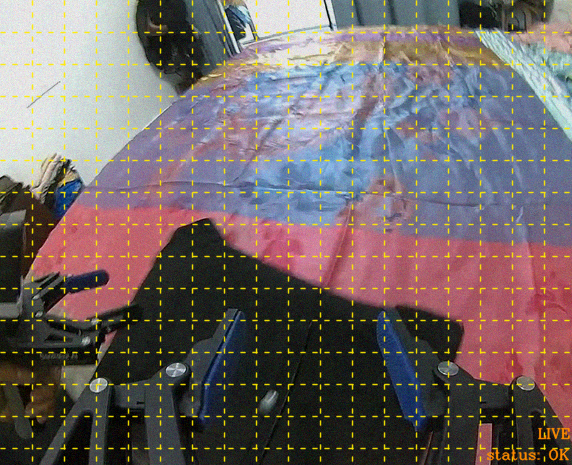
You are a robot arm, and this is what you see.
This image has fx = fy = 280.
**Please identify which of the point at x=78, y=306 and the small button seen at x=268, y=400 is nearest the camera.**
the small button seen at x=268, y=400

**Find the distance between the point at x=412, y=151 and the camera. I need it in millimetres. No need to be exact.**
~384mm

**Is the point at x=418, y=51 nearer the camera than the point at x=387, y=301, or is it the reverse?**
the point at x=387, y=301

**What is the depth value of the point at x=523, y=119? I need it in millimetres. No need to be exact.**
~375mm

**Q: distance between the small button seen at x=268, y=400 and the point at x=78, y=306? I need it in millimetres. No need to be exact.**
~374mm

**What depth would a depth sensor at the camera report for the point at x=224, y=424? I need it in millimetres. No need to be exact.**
~185mm

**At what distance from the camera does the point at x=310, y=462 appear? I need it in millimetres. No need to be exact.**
~149mm

